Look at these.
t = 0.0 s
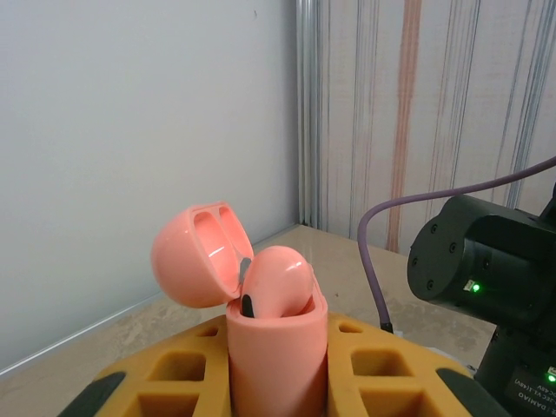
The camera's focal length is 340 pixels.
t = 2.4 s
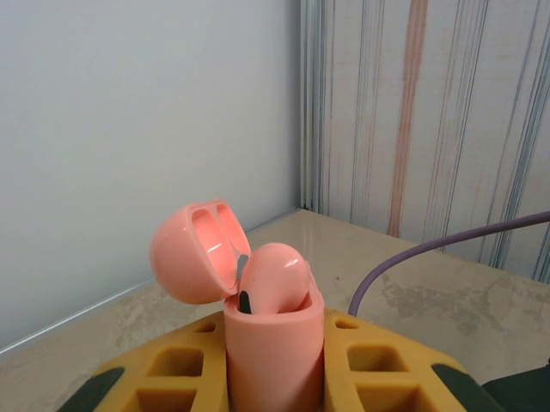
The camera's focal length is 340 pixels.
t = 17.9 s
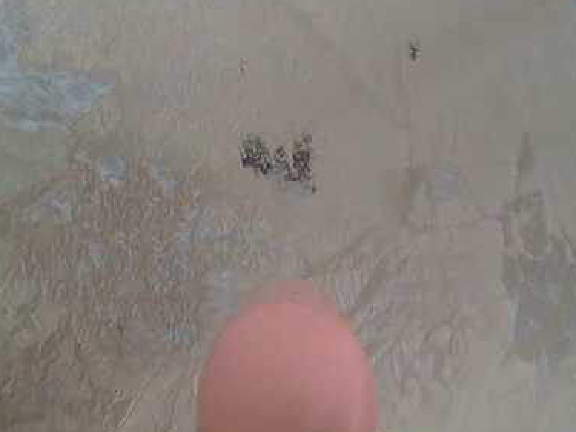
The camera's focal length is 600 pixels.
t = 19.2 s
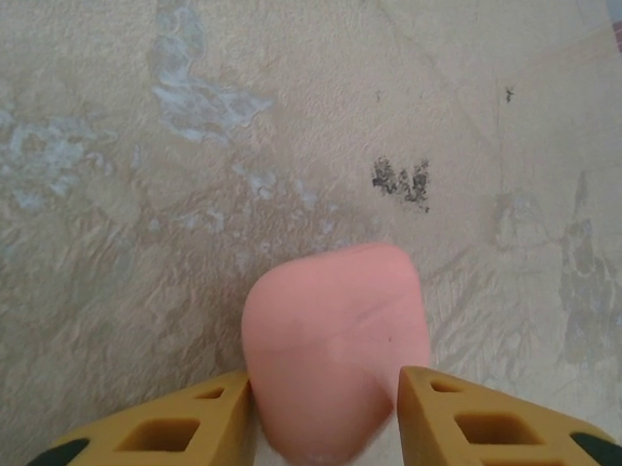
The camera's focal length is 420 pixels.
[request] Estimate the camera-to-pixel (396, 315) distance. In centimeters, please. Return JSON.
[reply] {"estimate_cm": 9.5}
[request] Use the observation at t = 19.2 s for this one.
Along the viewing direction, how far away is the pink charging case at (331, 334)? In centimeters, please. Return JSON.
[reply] {"estimate_cm": 8.0}
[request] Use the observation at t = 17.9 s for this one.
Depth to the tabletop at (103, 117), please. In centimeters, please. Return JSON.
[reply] {"estimate_cm": 15.2}
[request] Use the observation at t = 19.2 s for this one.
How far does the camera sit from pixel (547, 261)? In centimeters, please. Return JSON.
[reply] {"estimate_cm": 20.8}
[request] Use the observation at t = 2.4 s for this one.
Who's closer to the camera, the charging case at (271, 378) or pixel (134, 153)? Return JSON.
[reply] {"estimate": "charging case at (271, 378)"}
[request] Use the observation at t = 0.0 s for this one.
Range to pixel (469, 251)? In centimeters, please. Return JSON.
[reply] {"estimate_cm": 18.8}
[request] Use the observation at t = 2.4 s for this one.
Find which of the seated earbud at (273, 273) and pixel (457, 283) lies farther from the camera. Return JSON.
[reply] {"estimate": "pixel (457, 283)"}
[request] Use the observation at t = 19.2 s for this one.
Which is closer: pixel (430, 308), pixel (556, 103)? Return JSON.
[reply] {"estimate": "pixel (430, 308)"}
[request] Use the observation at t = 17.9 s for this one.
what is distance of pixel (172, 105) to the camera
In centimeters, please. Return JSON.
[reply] {"estimate_cm": 16.7}
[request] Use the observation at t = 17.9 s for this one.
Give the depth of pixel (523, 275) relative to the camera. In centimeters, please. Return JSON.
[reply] {"estimate_cm": 26.8}
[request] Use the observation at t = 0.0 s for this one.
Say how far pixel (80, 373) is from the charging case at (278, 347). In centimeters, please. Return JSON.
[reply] {"estimate_cm": 53.9}
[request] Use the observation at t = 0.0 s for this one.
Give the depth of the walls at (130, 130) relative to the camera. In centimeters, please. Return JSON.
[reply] {"estimate_cm": 62.8}
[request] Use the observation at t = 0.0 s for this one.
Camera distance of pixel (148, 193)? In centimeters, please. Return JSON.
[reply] {"estimate_cm": 68.3}
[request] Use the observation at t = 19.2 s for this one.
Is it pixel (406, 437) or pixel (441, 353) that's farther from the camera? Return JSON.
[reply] {"estimate": "pixel (441, 353)"}
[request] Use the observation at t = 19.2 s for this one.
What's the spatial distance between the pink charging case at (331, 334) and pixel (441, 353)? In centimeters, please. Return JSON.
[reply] {"estimate_cm": 8.4}
